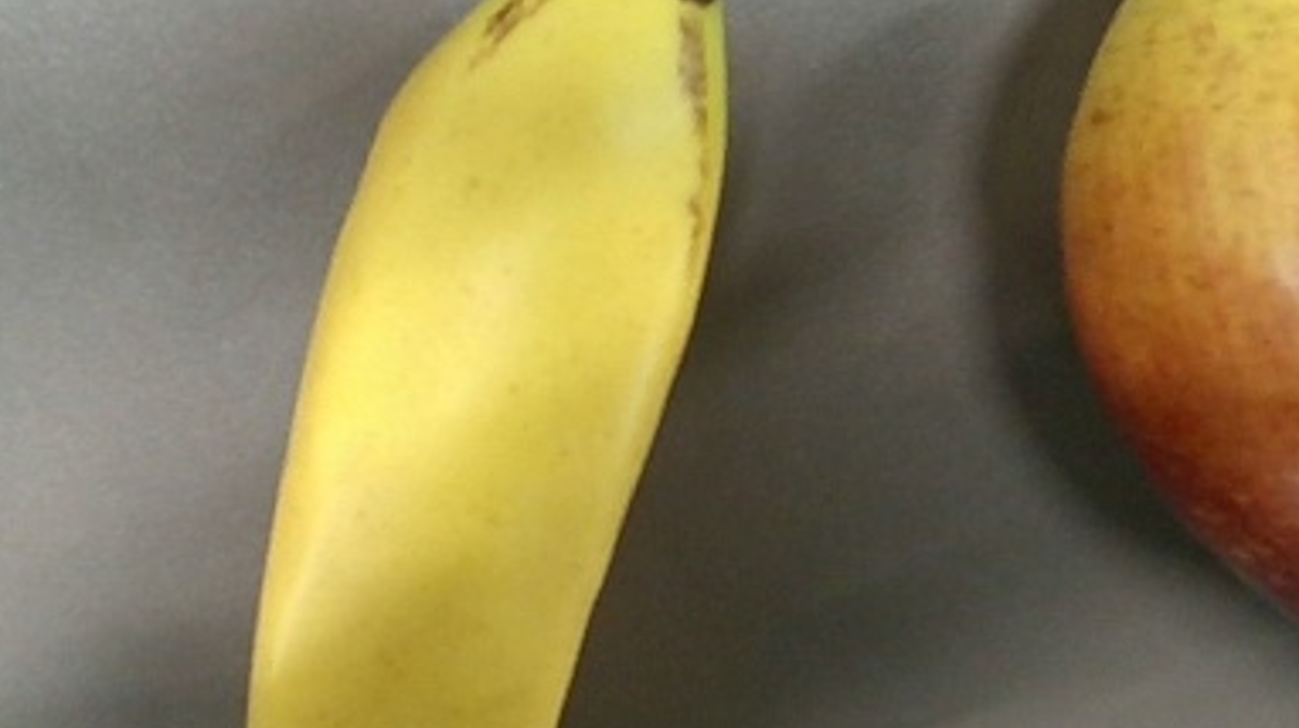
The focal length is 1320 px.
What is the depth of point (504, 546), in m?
0.121
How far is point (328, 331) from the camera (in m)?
0.122
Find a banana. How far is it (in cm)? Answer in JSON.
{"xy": [528, 222], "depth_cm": 11.4}
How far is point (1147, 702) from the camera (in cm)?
16.2
